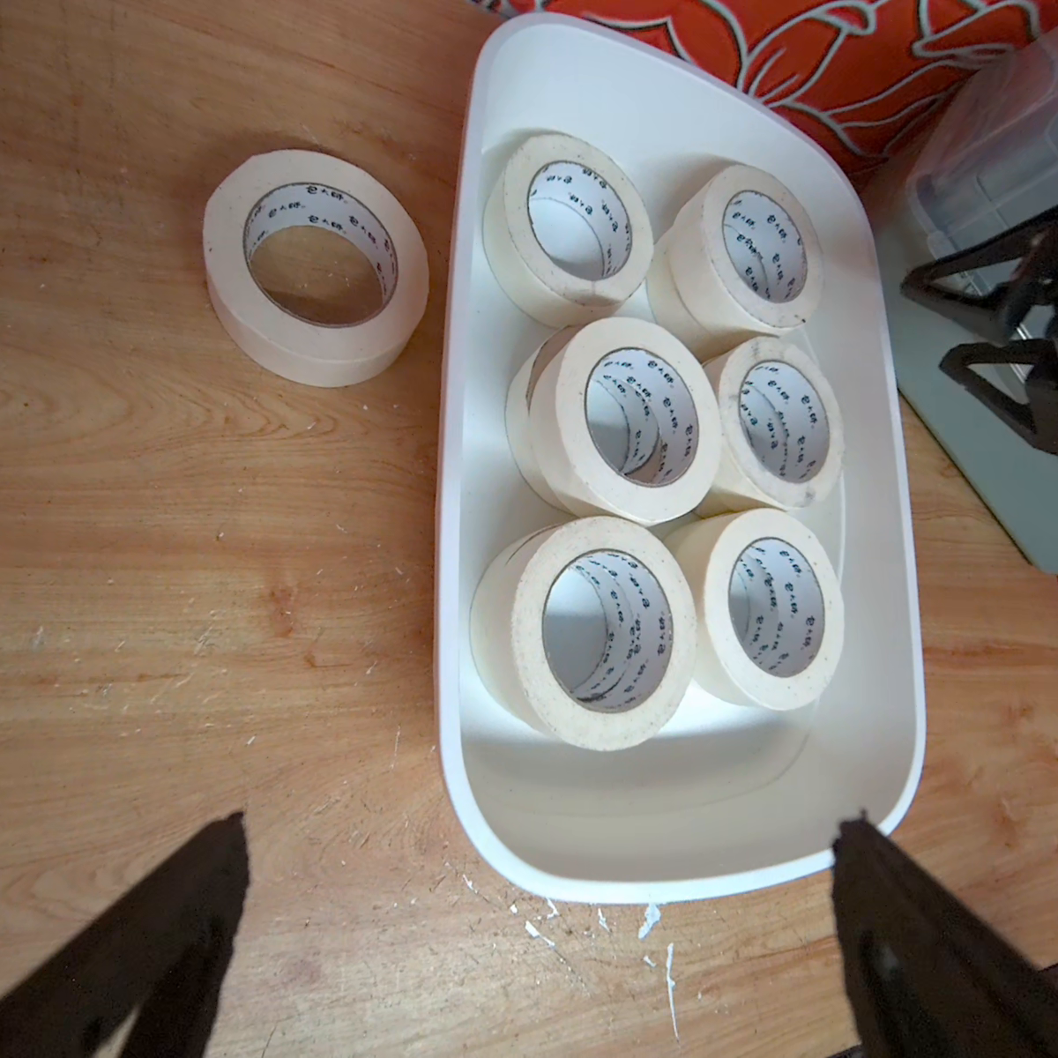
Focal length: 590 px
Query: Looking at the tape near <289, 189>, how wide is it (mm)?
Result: around 115 mm
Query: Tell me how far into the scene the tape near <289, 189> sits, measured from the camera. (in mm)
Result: around 324 mm
